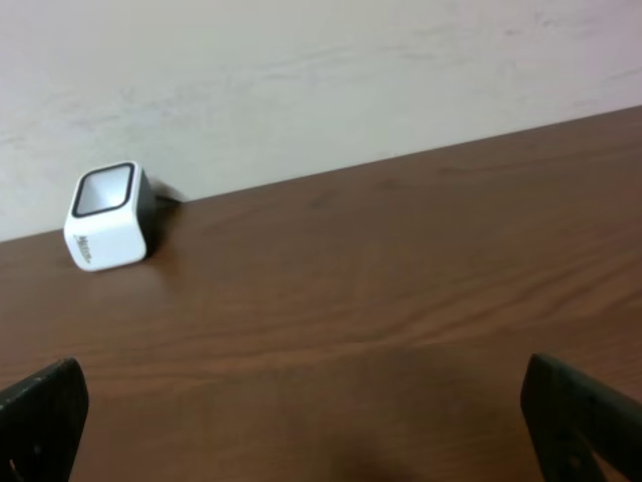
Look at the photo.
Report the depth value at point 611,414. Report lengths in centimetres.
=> 7.1
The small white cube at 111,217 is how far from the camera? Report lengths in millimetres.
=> 478
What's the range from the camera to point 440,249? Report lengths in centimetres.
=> 41.8
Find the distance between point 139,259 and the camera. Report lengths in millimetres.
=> 508
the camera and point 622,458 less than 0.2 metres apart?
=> Yes.
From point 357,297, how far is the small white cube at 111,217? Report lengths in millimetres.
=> 295
